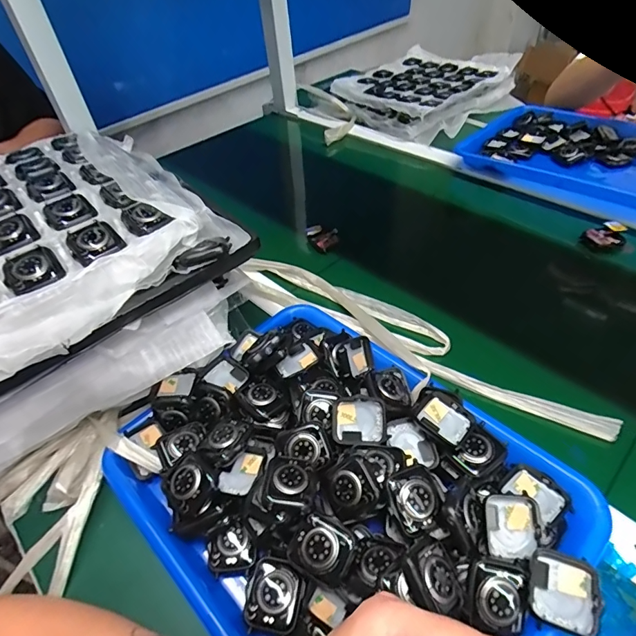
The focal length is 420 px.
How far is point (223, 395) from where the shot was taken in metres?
0.375

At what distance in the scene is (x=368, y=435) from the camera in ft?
1.106

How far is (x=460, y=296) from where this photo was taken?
3.308 feet

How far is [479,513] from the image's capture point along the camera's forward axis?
0.293m

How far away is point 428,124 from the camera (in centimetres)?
76.9

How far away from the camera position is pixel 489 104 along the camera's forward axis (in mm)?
840

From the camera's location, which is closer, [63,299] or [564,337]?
[63,299]

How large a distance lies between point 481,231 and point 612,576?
0.747 meters

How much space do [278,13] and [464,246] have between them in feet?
1.955

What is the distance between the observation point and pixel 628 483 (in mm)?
590

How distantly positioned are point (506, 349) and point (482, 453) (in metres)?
0.775

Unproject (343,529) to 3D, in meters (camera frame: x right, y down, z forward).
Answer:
(0.017, 0.143, 0.286)

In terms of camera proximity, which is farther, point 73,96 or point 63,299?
point 73,96

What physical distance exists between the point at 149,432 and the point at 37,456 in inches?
4.13

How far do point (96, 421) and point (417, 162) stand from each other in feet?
2.274

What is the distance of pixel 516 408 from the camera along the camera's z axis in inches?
15.25

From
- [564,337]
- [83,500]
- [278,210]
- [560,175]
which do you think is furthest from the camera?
[278,210]

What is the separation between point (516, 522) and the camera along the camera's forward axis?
29.6 centimetres

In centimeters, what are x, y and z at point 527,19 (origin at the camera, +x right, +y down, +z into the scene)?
(105.2, -149.9, 211.5)

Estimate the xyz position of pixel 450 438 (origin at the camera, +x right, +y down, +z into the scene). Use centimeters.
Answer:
(10.4, 9.4, 33.1)

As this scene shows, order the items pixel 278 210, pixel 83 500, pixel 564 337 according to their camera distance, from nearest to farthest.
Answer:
1. pixel 83 500
2. pixel 564 337
3. pixel 278 210

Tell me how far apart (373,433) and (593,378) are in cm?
83.6

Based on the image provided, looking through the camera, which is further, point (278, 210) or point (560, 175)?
point (278, 210)
